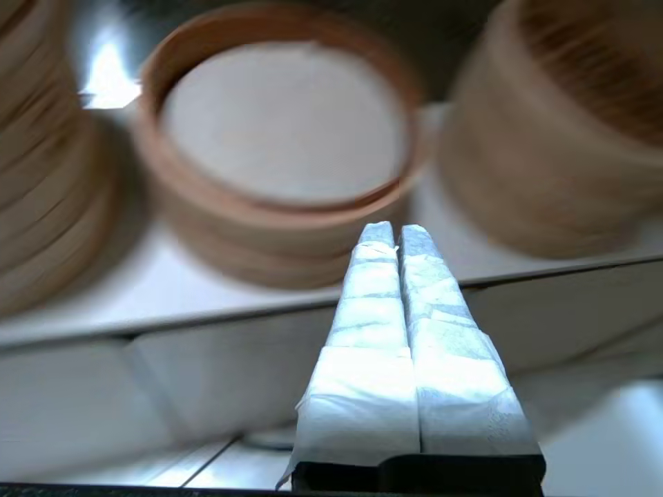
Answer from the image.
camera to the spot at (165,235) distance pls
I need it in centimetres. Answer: 50.7
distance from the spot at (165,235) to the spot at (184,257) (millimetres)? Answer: 36
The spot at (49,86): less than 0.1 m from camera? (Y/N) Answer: N
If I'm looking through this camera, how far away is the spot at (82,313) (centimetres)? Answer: 44.8
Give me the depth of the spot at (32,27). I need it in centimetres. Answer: 26.1
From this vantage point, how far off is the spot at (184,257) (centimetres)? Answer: 49.5
